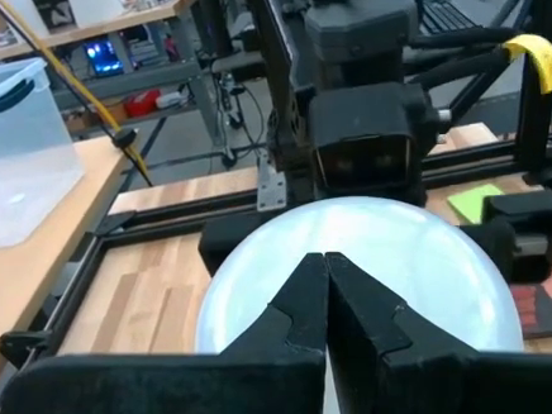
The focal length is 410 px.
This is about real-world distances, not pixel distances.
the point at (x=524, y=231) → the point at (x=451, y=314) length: 13.7 centimetres
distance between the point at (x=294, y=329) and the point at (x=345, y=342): 1.9 centimetres
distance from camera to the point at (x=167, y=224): 66.6 centimetres
